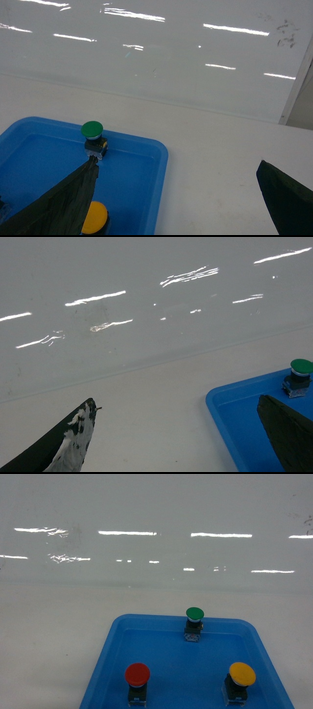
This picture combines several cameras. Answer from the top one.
Operator: Does the green button at 92,137 or the yellow button at 93,217 sit farther from the camera? Answer in a sentence.
Robot: For the green button at 92,137 versus the yellow button at 93,217, the deeper object is the green button.
Operator: Does point 42,207 or point 287,103 sit farther from the camera? Answer in a sentence.
Robot: For point 42,207 versus point 287,103, the deeper object is point 287,103.
Operator: Does point 210,163 or point 44,210 sit farther from the camera? Answer in a sentence.
Robot: For point 210,163 versus point 44,210, the deeper object is point 210,163.
Operator: Does point 92,72 or point 236,190 sit farther from the camera? Answer in a sentence.
Robot: For point 92,72 versus point 236,190, the deeper object is point 92,72.
Operator: Q: distance between the green button at 92,137 and point 180,149? Measure in m. Answer in a sentence.
Robot: The real-world distance between the green button at 92,137 and point 180,149 is approximately 0.186m.
Operator: For the log: distance between the yellow button at 93,217 and point 42,207? Measure in m. Answer in a sentence.
Robot: The real-world distance between the yellow button at 93,217 and point 42,207 is approximately 0.199m.
Operator: What's the depth to point 180,149? Measure in m. Answer in a sentence.
Robot: Point 180,149 has a depth from the camera of 0.423m.
